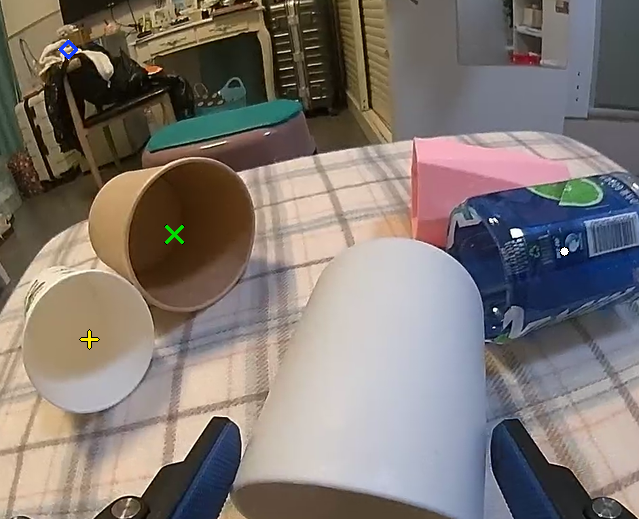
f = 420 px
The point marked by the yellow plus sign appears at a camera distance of 17.9 centimeters.
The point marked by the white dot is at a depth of 14.9 centimeters.
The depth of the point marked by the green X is 29.9 centimeters.
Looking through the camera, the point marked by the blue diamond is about 140.1 centimeters away.
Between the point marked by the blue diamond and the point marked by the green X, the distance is 173.7 centimeters.
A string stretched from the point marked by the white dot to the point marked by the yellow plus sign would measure 21.7 centimeters.
